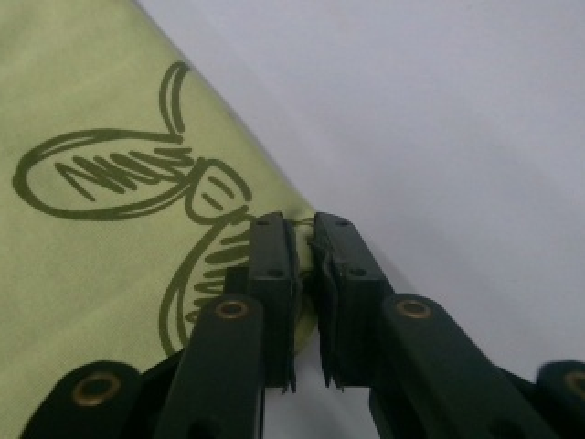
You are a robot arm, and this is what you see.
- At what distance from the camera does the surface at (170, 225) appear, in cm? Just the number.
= 13.1
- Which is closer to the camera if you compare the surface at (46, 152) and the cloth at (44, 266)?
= cloth at (44, 266)
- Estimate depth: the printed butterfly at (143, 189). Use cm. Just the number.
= 13.8
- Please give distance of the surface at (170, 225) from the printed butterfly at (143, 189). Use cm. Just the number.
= 1.9
